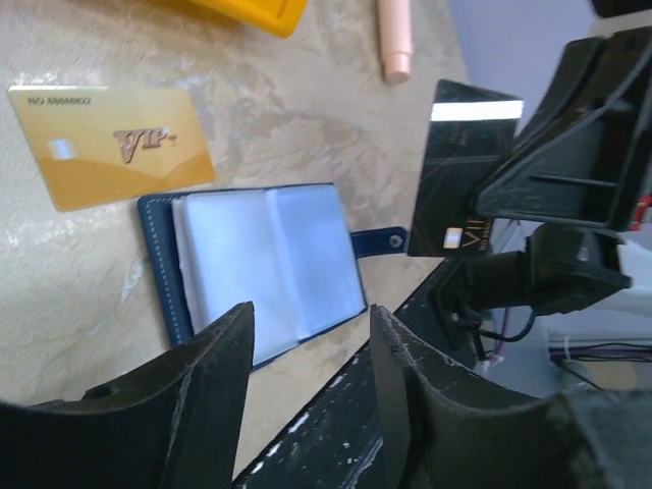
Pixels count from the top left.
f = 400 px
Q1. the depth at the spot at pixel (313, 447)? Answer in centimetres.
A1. About 24.7 cm from the camera.

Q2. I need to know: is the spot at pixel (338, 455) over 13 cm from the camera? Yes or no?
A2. yes

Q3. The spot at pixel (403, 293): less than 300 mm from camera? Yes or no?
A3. no

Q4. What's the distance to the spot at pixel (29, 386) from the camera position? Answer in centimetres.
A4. Somewhere near 14.7 cm.

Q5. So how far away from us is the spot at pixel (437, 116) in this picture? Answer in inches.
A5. I'd say 7.3 in.

